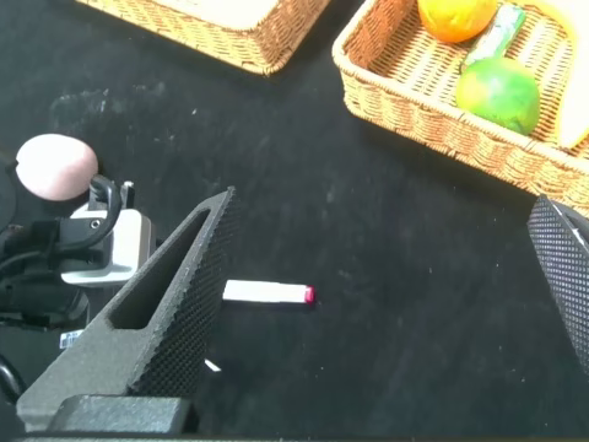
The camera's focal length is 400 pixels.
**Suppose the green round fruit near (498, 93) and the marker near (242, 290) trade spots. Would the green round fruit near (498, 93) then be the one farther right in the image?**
No.

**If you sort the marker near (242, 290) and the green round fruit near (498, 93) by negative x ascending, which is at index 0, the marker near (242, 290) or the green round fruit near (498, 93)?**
The green round fruit.

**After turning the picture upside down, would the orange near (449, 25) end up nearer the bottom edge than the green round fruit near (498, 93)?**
Yes.

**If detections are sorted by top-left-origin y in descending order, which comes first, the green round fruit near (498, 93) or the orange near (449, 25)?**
The green round fruit.

